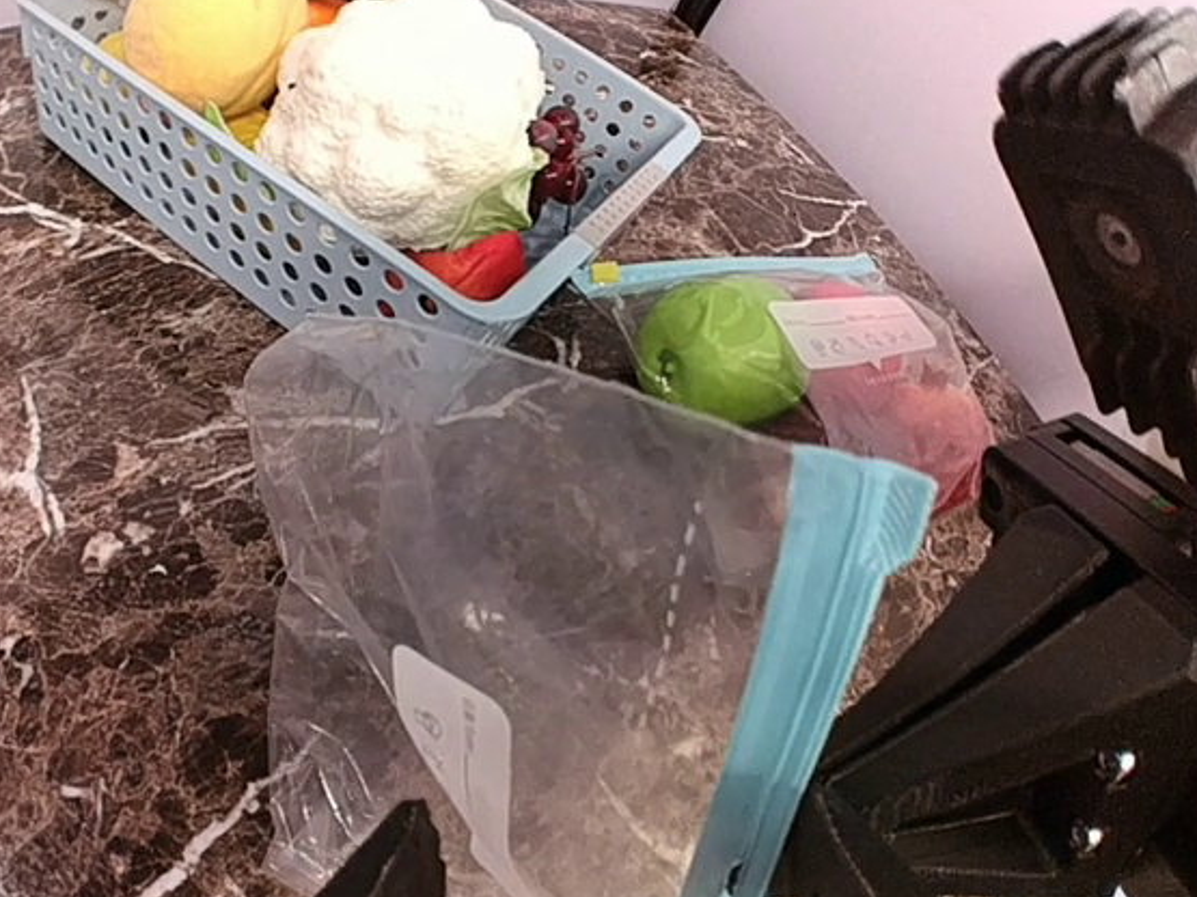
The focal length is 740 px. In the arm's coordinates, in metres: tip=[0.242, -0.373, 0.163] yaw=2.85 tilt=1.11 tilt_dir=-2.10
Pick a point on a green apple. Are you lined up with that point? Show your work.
Green apple: at (714, 352)
Going straight down, the gripper lands at: (413, 869)
Gap right in the image: about 0.086 m
Gap up in the image: about 0.194 m
Image right, in the arm's axes = (cos(yaw), sin(yaw)) = (cos(2.85), sin(2.85)) = (-0.958, 0.287)
Image up, in the arm's axes = (-sin(yaw), cos(yaw)) = (-0.287, -0.958)
Move = gap right * image right + gap up * image up = 0.086 * (-0.958, 0.287) + 0.194 * (-0.287, -0.958) = (-0.138, -0.161) m
New position = tip + move = (0.242, -0.373) + (-0.138, -0.161) = (0.104, -0.534) m
Distance to move = sqrt((-0.138)^2 + (-0.161)^2) = 0.212 m
Lined up (within 0.02 m)? 0.212 >= 0.02, so no
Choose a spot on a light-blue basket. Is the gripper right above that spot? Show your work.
Light-blue basket: at (259, 231)
Going straight down, the gripper lands at: (413, 869)
Gap right in the image: about -0.099 m
Gap up in the image: about 0.199 m
Image right, in the arm's axes = (cos(yaw), sin(yaw)) = (cos(2.85), sin(2.85)) = (-0.958, 0.287)
Image up, in the arm's axes = (-sin(yaw), cos(yaw)) = (-0.287, -0.958)
Move = gap right * image right + gap up * image up = -0.099 * (-0.958, 0.287) + 0.199 * (-0.287, -0.958) = (0.038, -0.219) m
New position = tip + move = (0.242, -0.373) + (0.038, -0.219) = (0.280, -0.592) m
Distance to move = sqrt(0.038^2 + (-0.219)^2) = 0.222 m
Lined up (within 0.02 m)? 0.222 >= 0.02, so no
